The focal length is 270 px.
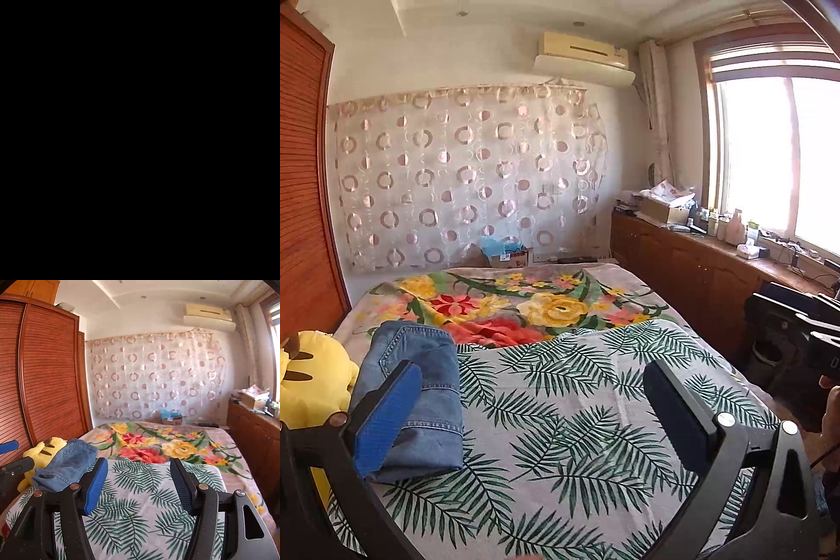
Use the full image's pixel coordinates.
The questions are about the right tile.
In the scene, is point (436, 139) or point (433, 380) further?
point (436, 139)

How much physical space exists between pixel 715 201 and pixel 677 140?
1.951ft

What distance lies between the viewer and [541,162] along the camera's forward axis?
6.302 ft

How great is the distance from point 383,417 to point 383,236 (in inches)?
81.91

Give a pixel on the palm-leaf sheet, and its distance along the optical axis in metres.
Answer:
[560, 452], 0.280 metres

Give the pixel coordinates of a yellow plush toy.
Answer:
(301, 379)

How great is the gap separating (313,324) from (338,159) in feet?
4.832

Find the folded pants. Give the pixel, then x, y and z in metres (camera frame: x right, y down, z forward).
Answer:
(434,409), at (-0.148, 0.157, 0.268)

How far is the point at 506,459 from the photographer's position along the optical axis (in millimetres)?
264

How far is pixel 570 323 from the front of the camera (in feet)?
3.361

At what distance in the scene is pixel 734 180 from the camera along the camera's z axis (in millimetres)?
1514

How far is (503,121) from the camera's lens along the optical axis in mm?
1714

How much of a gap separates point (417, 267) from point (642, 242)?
1751 millimetres

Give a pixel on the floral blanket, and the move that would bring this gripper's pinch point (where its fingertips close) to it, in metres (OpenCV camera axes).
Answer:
[529, 301], offset (-0.123, 0.059, 1.063)

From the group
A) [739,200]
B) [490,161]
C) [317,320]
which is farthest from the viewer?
[490,161]

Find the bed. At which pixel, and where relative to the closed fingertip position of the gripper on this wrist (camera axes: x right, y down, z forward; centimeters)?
(581, 430), offset (4.7, 16.1, 18.5)

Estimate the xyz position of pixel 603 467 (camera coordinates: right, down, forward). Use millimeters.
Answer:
(59, 224, 260)

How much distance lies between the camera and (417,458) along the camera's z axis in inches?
8.02

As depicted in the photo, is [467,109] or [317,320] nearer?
[317,320]

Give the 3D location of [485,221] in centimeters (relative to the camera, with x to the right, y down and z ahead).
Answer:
(-56.4, -44.9, 195.7)

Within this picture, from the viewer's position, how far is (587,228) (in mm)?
2213

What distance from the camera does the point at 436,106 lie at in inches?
58.95
